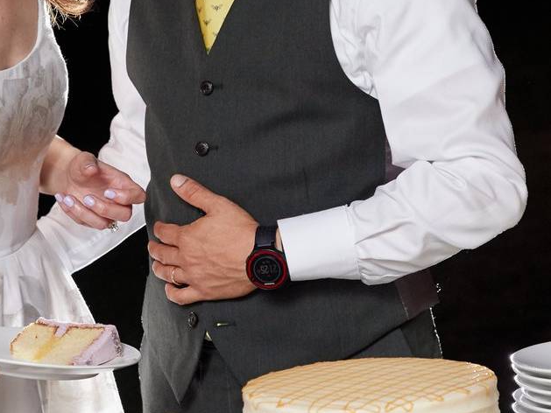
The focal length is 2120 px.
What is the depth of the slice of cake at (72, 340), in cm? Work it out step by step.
Edge pixels: (10, 342), (121, 351)
True span ~ 10.7 cm
Span in pixels = sqrt((121 - 10)**2 + (351 - 342)**2) = 111 px
Depth = focal length * true span / span in pixels = 2120 * 10.7 / 111 = 204.4 cm
